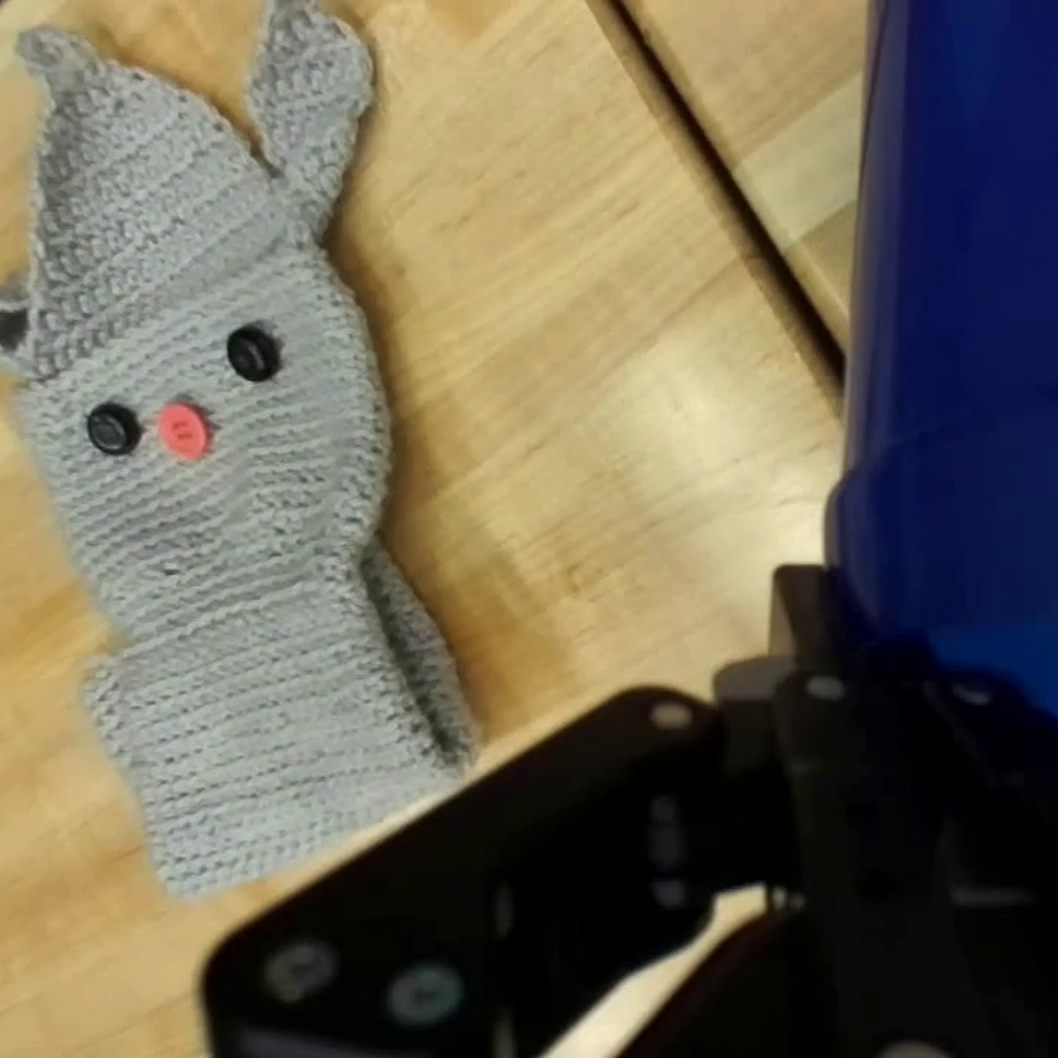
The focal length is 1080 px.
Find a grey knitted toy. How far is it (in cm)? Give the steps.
Location: (174, 332)
Edge pixels: (151, 76), (273, 869)
Apparent size = sqrt((273 - 151)^2 + (869 - 76)^2) = 802 px
True size: about 26.9 cm
Distance from the camera = focal length * true size / apparent size = 1080 * 26.9 / 802 = 36.2 cm
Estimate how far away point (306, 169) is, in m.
0.32
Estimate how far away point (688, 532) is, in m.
0.33
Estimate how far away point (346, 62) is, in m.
0.32
